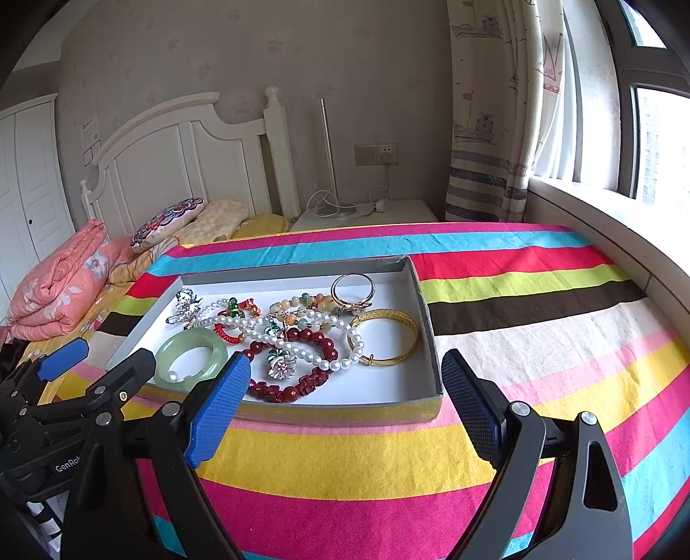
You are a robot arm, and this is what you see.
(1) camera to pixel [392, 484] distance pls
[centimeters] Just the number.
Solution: 11.9
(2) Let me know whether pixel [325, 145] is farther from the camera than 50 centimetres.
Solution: yes
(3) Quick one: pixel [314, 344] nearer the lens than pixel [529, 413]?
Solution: no
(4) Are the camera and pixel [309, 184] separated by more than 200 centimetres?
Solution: no
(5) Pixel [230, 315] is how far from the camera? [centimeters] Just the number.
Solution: 23.8
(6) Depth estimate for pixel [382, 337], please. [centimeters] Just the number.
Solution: 22.1
